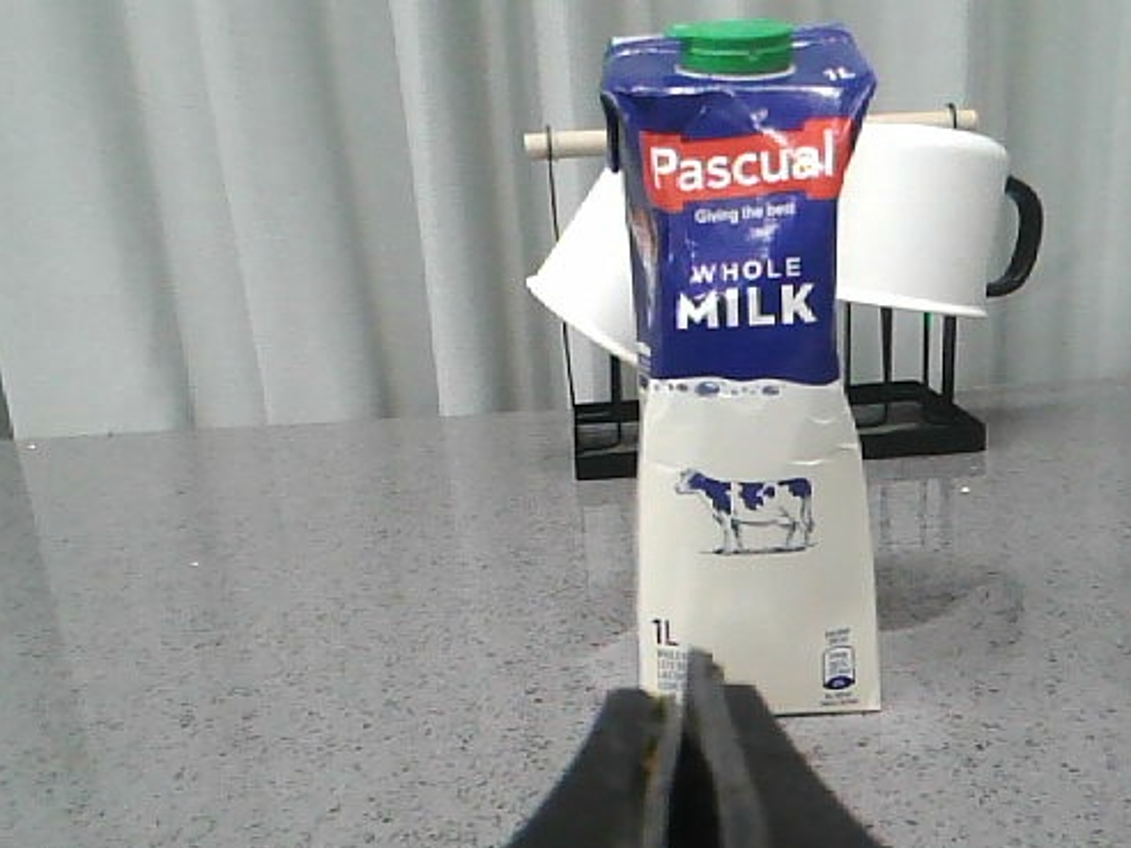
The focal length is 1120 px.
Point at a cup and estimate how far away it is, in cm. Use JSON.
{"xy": [922, 189], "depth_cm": 54.8}
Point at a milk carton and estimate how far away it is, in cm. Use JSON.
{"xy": [734, 116], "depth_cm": 29.2}
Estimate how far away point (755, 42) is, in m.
0.29
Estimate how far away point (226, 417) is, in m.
0.78
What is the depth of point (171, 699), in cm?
38.6
